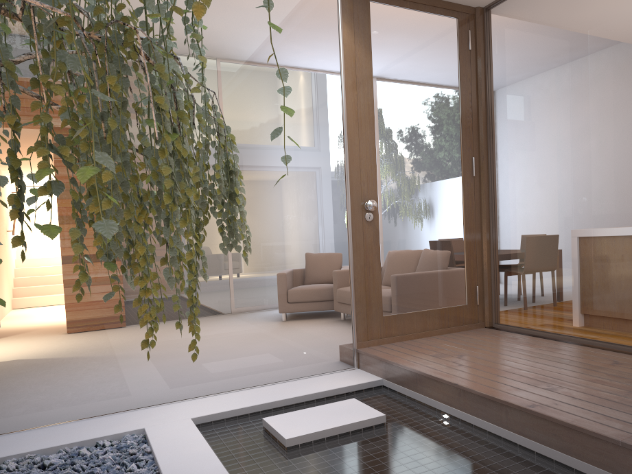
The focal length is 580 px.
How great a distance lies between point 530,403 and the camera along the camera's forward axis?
2.32m

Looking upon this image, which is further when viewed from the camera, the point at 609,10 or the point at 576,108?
the point at 576,108

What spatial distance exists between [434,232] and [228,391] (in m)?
1.73

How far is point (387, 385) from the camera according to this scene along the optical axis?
356 centimetres

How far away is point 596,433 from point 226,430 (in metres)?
1.91

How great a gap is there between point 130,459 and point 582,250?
267 centimetres

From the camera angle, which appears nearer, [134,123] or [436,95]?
[134,123]

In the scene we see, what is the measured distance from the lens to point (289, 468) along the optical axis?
8.12ft

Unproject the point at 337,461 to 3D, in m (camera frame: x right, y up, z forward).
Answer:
(0.10, -0.96, 2.48)

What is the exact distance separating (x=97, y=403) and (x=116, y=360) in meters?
0.24

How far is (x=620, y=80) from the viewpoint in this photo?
308cm

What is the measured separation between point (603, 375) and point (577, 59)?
2.00 meters

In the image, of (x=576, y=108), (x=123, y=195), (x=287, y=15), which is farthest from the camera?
(x=287, y=15)

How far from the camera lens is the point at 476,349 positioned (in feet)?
11.7

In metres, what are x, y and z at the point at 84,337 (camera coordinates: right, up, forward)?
(-1.17, -0.54, 3.49)

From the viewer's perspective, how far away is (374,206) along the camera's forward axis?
13.0 feet

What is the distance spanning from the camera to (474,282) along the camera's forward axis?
4307mm

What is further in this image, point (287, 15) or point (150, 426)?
point (287, 15)

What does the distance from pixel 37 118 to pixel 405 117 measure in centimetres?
319

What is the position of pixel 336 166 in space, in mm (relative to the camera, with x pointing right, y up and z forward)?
(133, 467, 3962)

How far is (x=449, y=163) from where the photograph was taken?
14.0 ft

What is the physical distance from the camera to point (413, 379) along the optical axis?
3239mm

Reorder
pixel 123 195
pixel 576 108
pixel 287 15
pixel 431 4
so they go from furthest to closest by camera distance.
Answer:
pixel 431 4 > pixel 287 15 > pixel 576 108 > pixel 123 195
